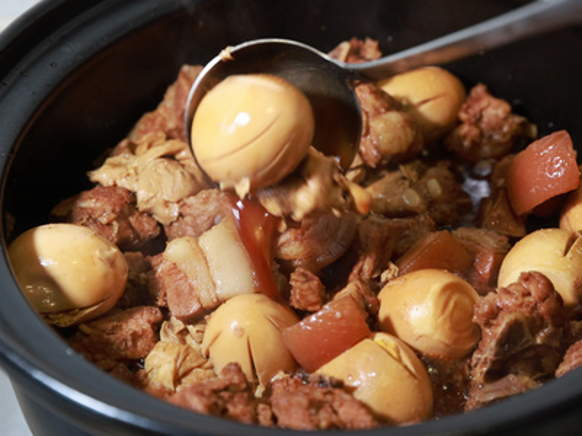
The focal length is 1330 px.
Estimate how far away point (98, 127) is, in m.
0.617
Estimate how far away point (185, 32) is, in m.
0.622
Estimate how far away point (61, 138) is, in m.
0.591
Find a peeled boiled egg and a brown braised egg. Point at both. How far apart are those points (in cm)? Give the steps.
Peeled boiled egg: pixel (252, 131), depth ~ 50.4 cm
Brown braised egg: pixel (67, 272), depth ~ 52.7 cm
Gap across the image ~ 9.3 cm
Depth gap = 52.7 - 50.4 = 2.3 cm
Distance = sqrt(gap across the image**2 + depth gap**2) = sqrt(9.3**2 + 2.3**2) = 9.6 cm
